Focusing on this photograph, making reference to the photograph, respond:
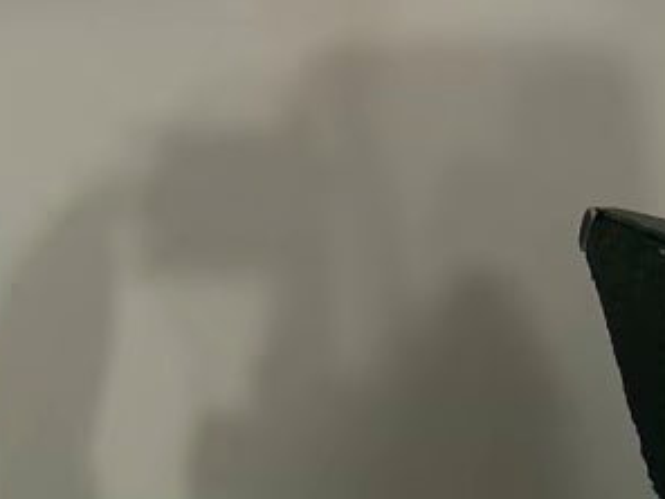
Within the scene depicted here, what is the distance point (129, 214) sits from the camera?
0.552 ft

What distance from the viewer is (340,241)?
155 millimetres

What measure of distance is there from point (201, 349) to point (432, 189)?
0.158 feet

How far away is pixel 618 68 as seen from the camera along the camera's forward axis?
0.158 meters

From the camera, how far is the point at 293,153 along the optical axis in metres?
0.165

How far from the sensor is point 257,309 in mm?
153

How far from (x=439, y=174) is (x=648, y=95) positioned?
0.037m

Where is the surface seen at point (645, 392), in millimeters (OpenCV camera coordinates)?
(31, 14, 94)

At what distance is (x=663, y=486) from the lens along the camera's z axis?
91 mm

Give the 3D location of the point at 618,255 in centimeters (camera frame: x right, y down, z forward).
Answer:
(3.1, 0.0, 10.1)

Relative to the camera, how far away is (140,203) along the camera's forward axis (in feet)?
0.554

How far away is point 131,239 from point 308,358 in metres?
0.043

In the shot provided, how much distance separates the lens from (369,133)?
16.3 centimetres

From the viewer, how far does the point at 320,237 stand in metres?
0.157

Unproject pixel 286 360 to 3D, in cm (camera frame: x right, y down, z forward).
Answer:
(-0.8, 1.8, 14.7)
